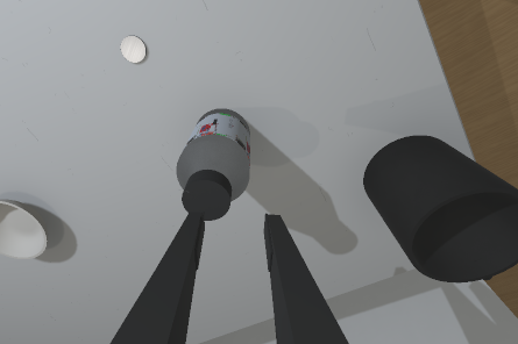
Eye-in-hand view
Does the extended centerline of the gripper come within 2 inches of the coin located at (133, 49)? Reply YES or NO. NO
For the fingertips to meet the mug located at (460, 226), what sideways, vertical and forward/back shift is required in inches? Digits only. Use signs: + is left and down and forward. (-7.7, 3.1, 4.0)
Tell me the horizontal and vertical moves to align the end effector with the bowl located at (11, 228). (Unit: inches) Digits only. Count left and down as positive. (10.5, 5.5)
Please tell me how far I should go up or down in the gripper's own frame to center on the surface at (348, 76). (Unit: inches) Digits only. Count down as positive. -1.6
